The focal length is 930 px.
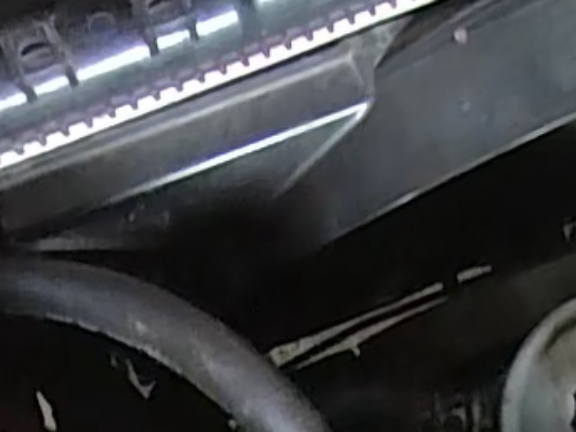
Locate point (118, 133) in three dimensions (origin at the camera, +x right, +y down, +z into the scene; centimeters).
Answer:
(-7.2, -3.5, 40.0)

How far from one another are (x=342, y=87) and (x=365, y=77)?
1.2cm

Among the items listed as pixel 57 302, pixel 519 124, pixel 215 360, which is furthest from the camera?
pixel 519 124

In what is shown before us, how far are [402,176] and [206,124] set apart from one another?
0.089m

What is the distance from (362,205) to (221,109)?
0.075 m

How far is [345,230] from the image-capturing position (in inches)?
16.63

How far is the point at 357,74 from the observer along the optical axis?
1.375 ft

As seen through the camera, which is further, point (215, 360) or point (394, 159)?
point (394, 159)

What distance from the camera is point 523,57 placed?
0.402 meters

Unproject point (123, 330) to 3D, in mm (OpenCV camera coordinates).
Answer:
(-60, 41, 341)

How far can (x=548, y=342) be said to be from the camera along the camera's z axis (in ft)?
1.143

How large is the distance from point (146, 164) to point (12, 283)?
7.7 centimetres

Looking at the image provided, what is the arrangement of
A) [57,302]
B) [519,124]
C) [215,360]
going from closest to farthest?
[215,360] < [57,302] < [519,124]

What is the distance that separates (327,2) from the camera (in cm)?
39.1

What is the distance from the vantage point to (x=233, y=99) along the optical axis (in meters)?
0.411

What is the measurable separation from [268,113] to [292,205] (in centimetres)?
4.3

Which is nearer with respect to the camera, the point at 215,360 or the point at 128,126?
the point at 215,360

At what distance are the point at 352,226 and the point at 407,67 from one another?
0.247ft

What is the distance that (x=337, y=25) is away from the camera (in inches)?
16.12

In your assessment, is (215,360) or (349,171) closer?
(215,360)

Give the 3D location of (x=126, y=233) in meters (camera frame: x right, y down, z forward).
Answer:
(-0.072, 0.008, 0.419)

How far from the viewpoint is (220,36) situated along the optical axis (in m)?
0.385

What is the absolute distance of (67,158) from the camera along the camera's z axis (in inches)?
15.75
